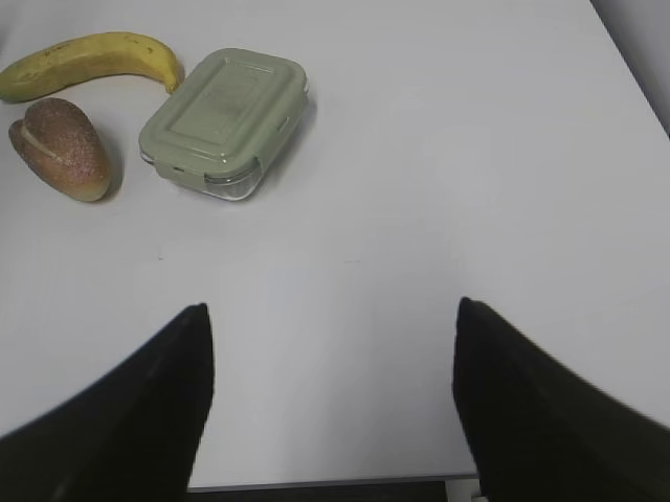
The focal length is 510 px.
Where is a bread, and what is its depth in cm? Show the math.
Location: (62, 150)
Endpoints: (26, 110), (107, 190)
Apparent span = √((107 − 26)² + (190 − 110)²) = 114 px
True span ≈ 9.5 cm
Depth = focal length × true span ÷ apparent span = 510 × 9.5 ÷ 114 = 42.5 cm
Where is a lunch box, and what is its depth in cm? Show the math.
Location: (225, 119)
Endpoints: (180, 86), (280, 154)
Apparent span = √((280 − 180)² + (154 − 86)²) = 121 px
True span ≈ 10.2 cm
Depth = focal length × true span ÷ apparent span = 510 × 10.2 ÷ 121 = 43.0 cm
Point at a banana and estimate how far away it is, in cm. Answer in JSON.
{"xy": [89, 62], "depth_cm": 51.6}
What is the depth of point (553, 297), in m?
0.365
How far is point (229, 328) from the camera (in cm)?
36.6
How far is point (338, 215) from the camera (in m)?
0.418
